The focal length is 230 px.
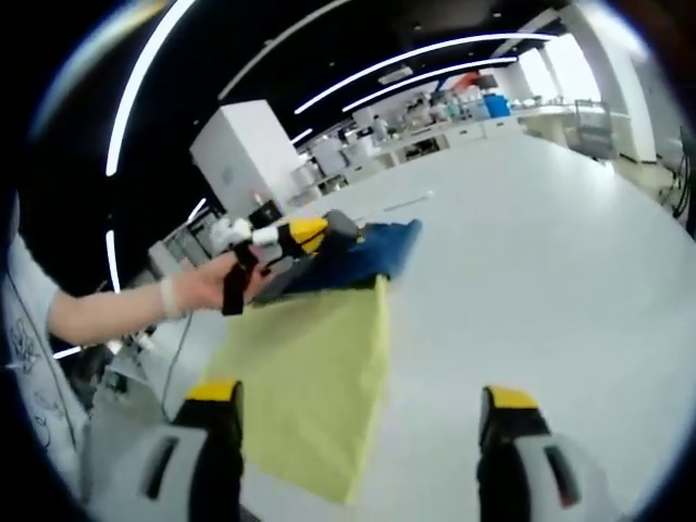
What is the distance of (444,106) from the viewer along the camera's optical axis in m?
3.991

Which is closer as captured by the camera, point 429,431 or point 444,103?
point 429,431

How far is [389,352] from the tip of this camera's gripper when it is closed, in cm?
6.9

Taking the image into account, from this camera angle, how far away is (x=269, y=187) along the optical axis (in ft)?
8.747

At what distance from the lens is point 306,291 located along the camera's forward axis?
353 mm

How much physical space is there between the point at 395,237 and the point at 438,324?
208 millimetres

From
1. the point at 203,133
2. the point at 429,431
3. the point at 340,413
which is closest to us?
the point at 429,431

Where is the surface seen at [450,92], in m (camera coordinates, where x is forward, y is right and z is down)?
(3.902, 2.278, -4.602)

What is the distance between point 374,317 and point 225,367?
0.263m

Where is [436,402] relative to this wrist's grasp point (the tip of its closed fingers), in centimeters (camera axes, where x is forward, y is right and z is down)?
(1.1, 4.4, 3.3)

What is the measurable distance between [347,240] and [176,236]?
6.916 m

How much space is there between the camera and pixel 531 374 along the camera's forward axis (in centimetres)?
11.3

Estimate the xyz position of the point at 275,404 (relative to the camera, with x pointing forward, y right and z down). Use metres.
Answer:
(0.204, -0.088, 0.132)

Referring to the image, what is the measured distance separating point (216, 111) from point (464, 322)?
143.60 inches

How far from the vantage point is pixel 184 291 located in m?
0.256

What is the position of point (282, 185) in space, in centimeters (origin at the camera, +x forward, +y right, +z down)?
(284.8, -105.7, -129.3)

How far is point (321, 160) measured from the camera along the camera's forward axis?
2374mm

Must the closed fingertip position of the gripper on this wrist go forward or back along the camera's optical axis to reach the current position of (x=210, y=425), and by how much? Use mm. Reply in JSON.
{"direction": "back", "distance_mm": 70}

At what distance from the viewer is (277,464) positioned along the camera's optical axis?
0.472 feet

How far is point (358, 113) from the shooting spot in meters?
5.184

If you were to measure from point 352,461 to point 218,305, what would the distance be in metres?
0.264

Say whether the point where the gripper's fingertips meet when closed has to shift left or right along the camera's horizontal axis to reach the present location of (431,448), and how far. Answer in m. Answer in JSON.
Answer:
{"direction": "right", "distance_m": 0.036}

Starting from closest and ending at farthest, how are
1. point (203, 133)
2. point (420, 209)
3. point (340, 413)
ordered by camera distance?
1. point (340, 413)
2. point (420, 209)
3. point (203, 133)

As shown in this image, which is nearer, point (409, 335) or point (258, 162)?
point (409, 335)

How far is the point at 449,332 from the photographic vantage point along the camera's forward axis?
178 millimetres

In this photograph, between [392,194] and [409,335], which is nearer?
[409,335]

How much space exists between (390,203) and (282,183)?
2833 mm
